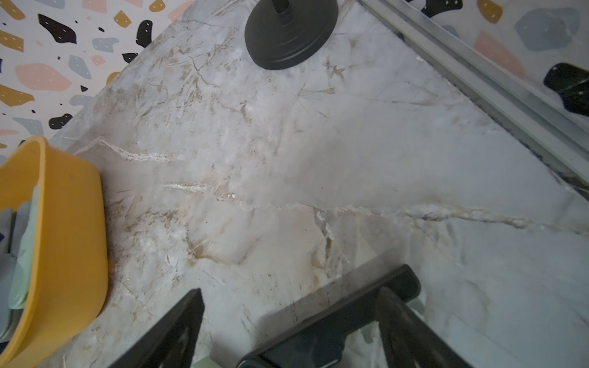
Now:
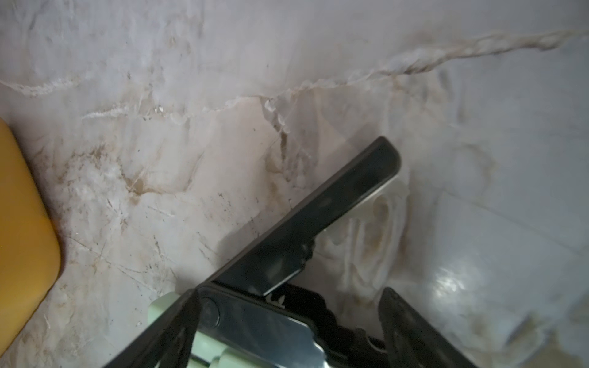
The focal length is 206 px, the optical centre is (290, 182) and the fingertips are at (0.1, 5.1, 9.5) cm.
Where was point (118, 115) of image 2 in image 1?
[196, 191]
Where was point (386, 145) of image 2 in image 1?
[409, 272]
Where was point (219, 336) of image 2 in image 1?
out of view
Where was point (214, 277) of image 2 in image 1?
[259, 352]
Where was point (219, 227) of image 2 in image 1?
[263, 303]
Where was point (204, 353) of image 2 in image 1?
out of view
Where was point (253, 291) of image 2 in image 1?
out of view
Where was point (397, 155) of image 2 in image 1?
[417, 281]
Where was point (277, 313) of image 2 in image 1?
out of view
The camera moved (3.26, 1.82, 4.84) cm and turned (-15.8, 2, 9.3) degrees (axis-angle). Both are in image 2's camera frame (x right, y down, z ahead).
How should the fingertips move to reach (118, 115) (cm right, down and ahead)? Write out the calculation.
Match in image 1: (196, 191)
Lens distortion: small
With the camera's turn undone = (196, 191) rotated by (15.8, -2, -9.3) degrees = (184, 150)
Parallax in x = 184 − 118 = 66 px
Pixels from centre = 184 − 290 = -106 px
Depth = (focal length × move right − pixels from centre × move ahead) / parallax = (206 × 3.26 − (-106) × 4.84) / 66 = (671.56 − (-513.04)) / 66 = 1184.6 / 66 = 17.9 cm
Right of the camera ≈ -15.0 cm
Down from the camera ≈ -5.5 cm
Offset = (right, down, depth) − fingertips = (-15.0, -5.5, 17.9) − (0.1, 5.1, 9.5) = (-15.1, -10.6, 8.4) cm
If I closed now, would that point be between the fingertips? no
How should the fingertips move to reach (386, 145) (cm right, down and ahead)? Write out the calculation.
Match in image 1: (409, 272)
Lens distortion: small, but non-square pixels can throw off triangulation
Estimated depth ≈ 8.9 cm
Right of the camera = (x − centre x) × depth / focal length = (386 − 290) × 8.9 / 206 = 4.1 cm
Down from the camera = (y − centre y) × depth / focal length = (145 − 182) × 8.9 / 206 = -1.6 cm
Offset = (right, down, depth) − fingertips = (4.1, -1.6, 8.9) − (0.1, 5.1, 9.5) = (4.0, -6.7, -0.6) cm
If I closed now, would that point be between the fingertips? no
